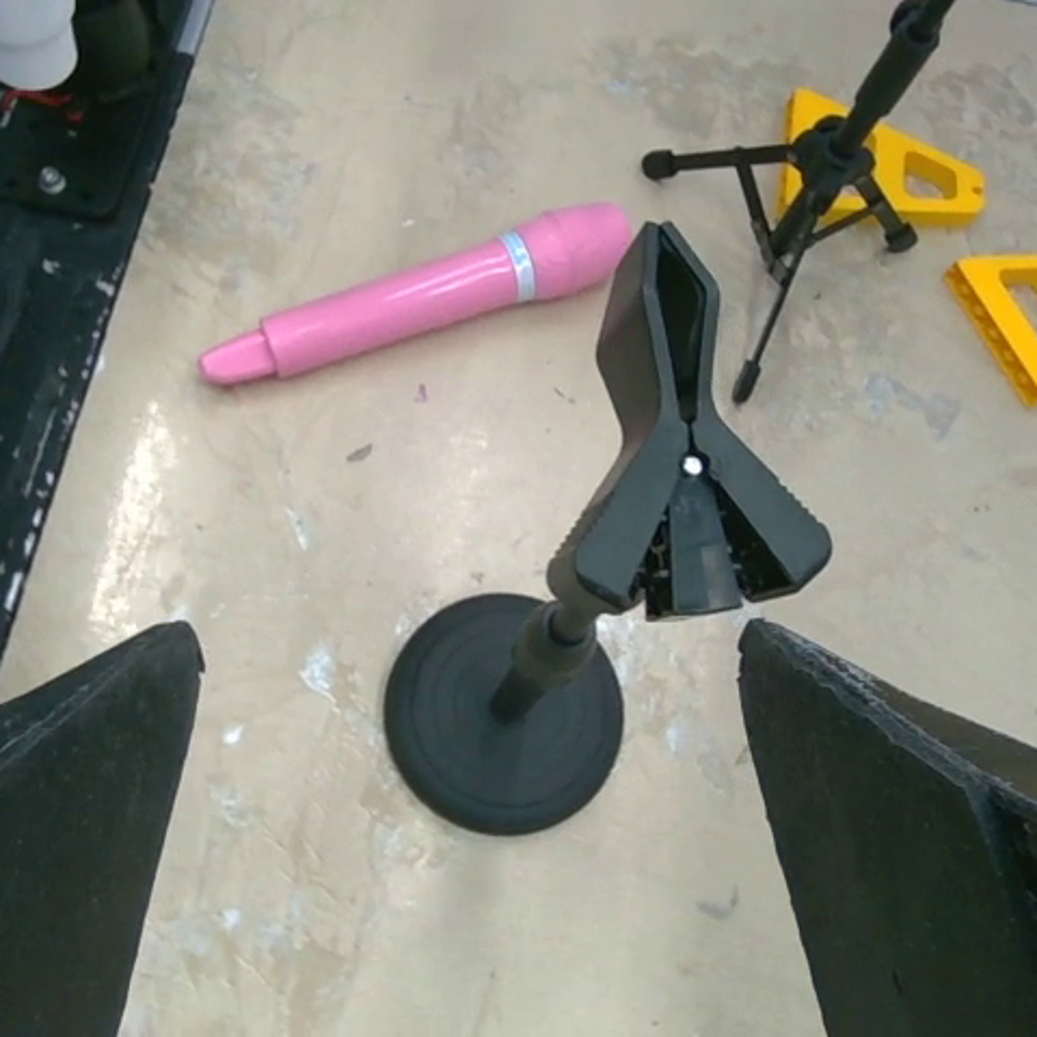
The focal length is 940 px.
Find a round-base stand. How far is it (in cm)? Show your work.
Position in the image: (504, 776)
Edge pixels: (406, 646), (597, 791)
Apparent size = √((597 − 406)² + (791 − 646)²) = 240 px
Actual size ≈ 10.8 cm
Distance from the camera = focal length × actual size / apparent size = 940 × 10.8 / 240 = 42.3 cm
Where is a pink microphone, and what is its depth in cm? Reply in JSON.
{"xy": [560, 249], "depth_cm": 48.7}
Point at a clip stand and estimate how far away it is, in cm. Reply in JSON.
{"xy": [694, 541], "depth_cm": 18.2}
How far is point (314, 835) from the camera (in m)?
0.408
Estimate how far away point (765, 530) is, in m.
0.181
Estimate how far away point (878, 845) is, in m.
0.098
